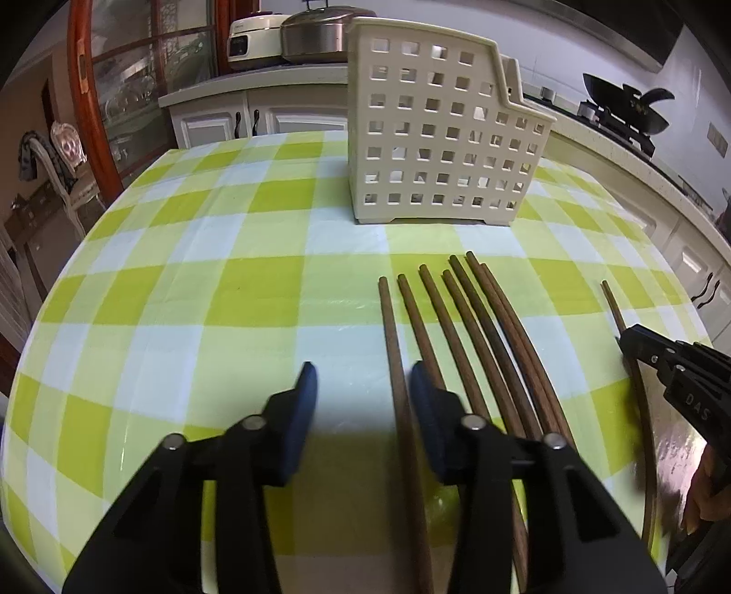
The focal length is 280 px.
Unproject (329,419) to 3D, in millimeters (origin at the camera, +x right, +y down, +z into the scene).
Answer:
(-16, 53, 118)

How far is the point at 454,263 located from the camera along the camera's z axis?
0.18 m

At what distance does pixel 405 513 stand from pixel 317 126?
694mm

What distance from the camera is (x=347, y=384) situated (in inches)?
5.07

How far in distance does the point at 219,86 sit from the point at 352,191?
676 mm

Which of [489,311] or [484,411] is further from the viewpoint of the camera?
[489,311]

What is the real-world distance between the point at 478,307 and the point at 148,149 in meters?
1.23

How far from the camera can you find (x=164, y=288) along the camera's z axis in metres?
0.16

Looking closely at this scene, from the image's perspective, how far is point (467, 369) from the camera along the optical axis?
0.13m

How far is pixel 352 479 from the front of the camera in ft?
0.33

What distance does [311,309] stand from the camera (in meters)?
0.16

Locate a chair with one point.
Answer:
(64,153)

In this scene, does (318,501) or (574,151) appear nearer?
(318,501)

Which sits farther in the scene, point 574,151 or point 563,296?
point 574,151

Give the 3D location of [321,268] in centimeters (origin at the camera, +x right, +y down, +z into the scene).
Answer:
(-2.7, -2.0, 17.7)

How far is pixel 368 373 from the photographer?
0.437 feet

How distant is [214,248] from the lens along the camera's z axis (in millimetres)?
187

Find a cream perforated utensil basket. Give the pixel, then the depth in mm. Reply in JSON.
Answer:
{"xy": [438, 133], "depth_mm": 152}

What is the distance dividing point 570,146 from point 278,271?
1.841ft
